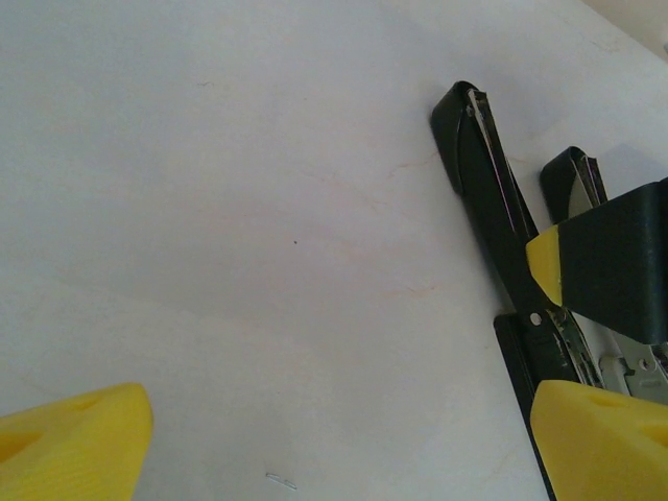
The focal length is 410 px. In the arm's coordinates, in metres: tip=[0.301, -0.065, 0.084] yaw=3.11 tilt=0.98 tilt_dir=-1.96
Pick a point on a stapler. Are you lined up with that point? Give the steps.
Stapler: pixel (595, 266)
Spot straight below the gripper: (252, 418)
Offset right in the image ~ 0.113 m
Offset up in the image ~ 0.055 m
Image right, in the arm's axes = (cos(yaw), sin(yaw)) = (cos(3.11), sin(3.11)) = (-1.000, 0.032)
Image up, in the arm's axes = (-sin(yaw), cos(yaw)) = (-0.032, -1.000)
Move = offset right * image right + offset up * image up = 0.113 * (-1.000, 0.032) + 0.055 * (-0.032, -1.000) = (-0.115, -0.051) m
Target = tip + move = (0.301, -0.065) + (-0.115, -0.051) = (0.186, -0.116) m
Distance to move = sqrt((-0.115)**2 + (-0.051)**2) = 0.126 m
Lined up (within 0.02 m)? 0.126 >= 0.02, so no
